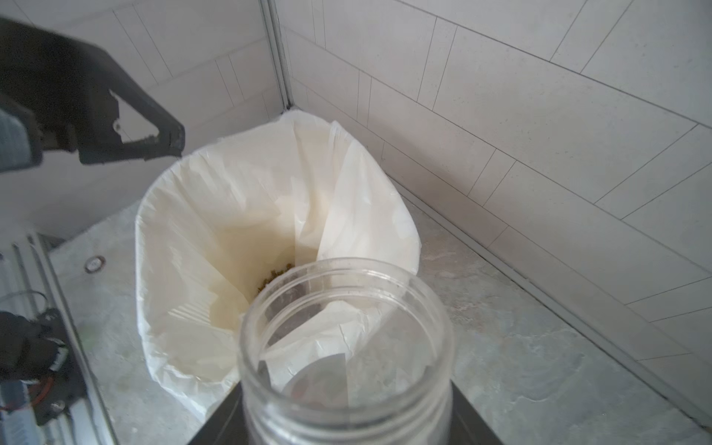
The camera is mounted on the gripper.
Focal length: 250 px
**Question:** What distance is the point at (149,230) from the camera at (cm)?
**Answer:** 24.4

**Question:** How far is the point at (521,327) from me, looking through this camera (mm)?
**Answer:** 477

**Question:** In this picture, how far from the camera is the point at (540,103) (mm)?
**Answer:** 348

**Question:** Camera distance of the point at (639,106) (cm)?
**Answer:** 28.5

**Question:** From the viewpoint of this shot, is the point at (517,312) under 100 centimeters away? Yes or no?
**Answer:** Yes

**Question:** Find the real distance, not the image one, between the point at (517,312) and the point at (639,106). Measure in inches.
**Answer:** 13.6

